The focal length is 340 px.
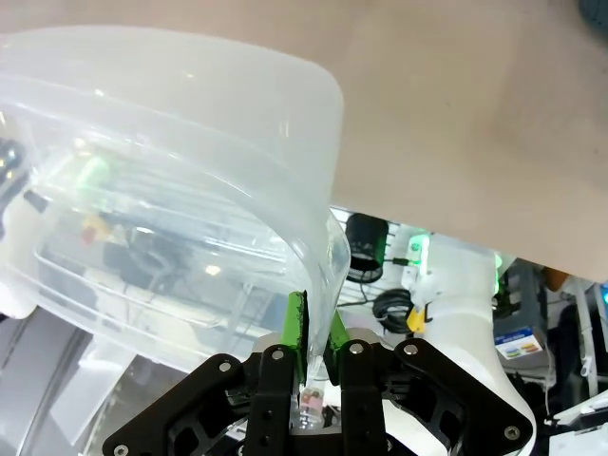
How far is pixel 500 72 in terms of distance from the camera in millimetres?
241

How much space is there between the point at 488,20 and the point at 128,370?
0.908 metres

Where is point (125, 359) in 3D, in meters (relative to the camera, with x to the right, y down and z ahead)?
(-0.441, 0.307, 0.735)

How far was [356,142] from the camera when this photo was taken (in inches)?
13.29

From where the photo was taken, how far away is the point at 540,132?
0.872 feet

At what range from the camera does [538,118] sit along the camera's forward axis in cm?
25.7

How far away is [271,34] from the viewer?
270mm

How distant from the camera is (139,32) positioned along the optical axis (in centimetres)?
27.6

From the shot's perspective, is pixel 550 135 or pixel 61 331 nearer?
pixel 550 135

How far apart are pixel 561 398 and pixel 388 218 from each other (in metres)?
1.608

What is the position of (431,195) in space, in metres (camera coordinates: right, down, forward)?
(0.140, -0.044, 0.361)

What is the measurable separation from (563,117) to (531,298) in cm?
145.7

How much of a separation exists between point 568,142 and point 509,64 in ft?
0.345

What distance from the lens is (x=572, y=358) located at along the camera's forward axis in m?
1.571

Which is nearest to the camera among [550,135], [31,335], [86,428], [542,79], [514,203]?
[542,79]

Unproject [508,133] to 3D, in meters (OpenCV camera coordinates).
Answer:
(0.195, -0.097, 0.280)

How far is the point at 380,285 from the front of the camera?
0.742m

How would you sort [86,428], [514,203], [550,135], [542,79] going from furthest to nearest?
[86,428] → [514,203] → [550,135] → [542,79]

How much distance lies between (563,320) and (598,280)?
1.930 m

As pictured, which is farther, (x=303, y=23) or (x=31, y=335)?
(x=31, y=335)

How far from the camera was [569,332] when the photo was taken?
1695 millimetres

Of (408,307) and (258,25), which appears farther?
(408,307)

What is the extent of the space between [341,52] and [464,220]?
0.234m
